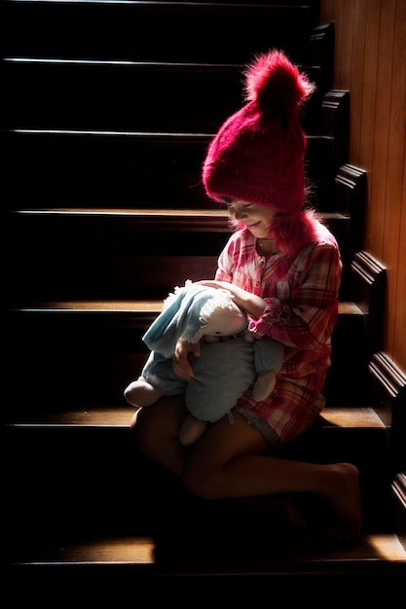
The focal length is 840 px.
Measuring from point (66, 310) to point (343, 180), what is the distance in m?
0.90

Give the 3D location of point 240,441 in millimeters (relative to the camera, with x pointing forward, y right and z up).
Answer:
(1826, 83, -299)

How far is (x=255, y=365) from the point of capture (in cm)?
183

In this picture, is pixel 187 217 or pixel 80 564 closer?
pixel 80 564

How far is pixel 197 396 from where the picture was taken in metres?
1.84

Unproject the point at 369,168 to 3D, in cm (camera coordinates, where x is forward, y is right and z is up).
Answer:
(230, 46, 37)

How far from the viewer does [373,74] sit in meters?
2.28

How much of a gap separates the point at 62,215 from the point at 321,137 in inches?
33.5

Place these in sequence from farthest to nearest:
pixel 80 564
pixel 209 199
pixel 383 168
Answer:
pixel 209 199, pixel 383 168, pixel 80 564

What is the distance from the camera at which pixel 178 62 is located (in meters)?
3.07

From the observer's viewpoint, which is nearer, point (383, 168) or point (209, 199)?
point (383, 168)

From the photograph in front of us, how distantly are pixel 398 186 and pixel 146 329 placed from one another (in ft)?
2.42

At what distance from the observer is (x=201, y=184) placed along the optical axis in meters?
2.59

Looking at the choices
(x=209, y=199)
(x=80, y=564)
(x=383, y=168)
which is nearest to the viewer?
(x=80, y=564)

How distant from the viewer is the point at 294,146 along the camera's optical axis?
1.80 meters

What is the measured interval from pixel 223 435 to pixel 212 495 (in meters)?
0.13

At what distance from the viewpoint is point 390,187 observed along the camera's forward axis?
2092mm

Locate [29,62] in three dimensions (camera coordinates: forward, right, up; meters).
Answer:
(2.71, -0.56, 0.78)

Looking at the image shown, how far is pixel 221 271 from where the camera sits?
2.04 m

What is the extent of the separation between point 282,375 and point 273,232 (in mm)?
318

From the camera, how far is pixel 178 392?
1.90m

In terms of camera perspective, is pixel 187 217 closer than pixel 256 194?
No

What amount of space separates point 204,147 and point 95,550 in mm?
1267
